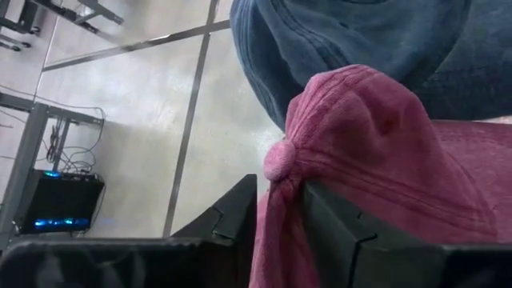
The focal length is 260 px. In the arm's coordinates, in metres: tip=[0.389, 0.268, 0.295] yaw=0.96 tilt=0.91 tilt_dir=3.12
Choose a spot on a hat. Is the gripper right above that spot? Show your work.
Hat: pixel (420, 169)
Going straight down, the gripper lands at: (281, 191)
Gap right in the image ≈ 0.049 m
Gap up in the image ≈ 0.011 m
Image right, in the arm's axes = (cos(yaw), sin(yaw)) = (cos(0.96), sin(0.96)) = (0.574, 0.819)
Image up, in the arm's axes = (-sin(yaw), cos(yaw)) = (-0.819, 0.574)
Move = gap right × image right + gap up × image up = 0.049 × (0.574, 0.819) + 0.011 × (-0.819, 0.574) = (0.019, 0.046) m
Goal = tip + move = (0.389, 0.268) + (0.019, 0.046) = (0.408, 0.314) m
Length of the move = √(0.019² + 0.046²) = 0.050 m
Lined up (within 0.02 m)? 0.050 ≥ 0.02, so no
